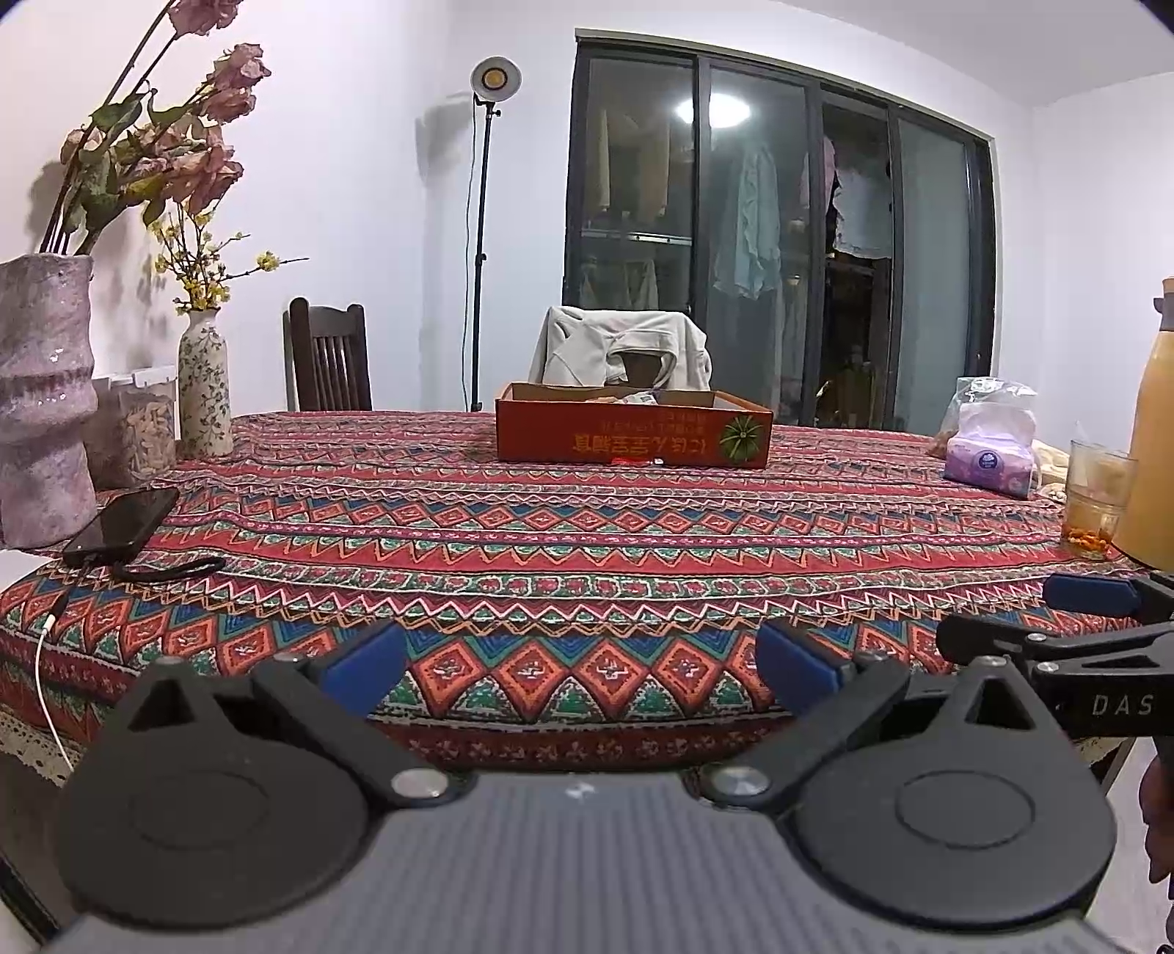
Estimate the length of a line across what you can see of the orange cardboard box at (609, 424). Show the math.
Actual size ~ 31.4 cm
Endpoints: (496, 421), (770, 429)
Apparent size = sqrt((770 - 496)**2 + (429 - 421)**2) = 274 px
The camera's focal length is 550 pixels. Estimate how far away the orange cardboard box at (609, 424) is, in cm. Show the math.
Distance from the camera = focal length * actual size / apparent size = 550 * 31.4 / 274 = 63.0 cm
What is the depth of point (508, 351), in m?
2.127
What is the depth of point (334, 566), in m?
0.315
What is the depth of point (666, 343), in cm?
153.8
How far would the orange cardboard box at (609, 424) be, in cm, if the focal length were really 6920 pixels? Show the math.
Distance from the camera = focal length * actual size / apparent size = 6920 * 31.4 / 274 = 793.0 cm
